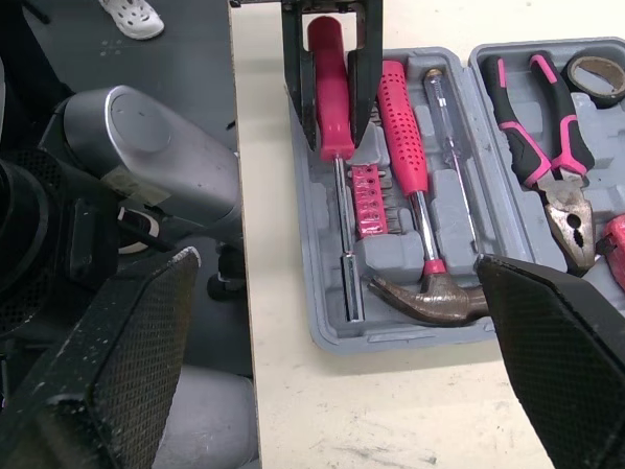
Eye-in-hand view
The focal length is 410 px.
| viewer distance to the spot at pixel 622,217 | 0.237 m |
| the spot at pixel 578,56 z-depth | 0.285 m |
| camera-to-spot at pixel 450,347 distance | 0.226 m |
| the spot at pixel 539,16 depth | 0.324 m |
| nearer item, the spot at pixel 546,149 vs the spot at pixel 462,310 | The spot at pixel 462,310 |
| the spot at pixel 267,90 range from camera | 0.296 m |
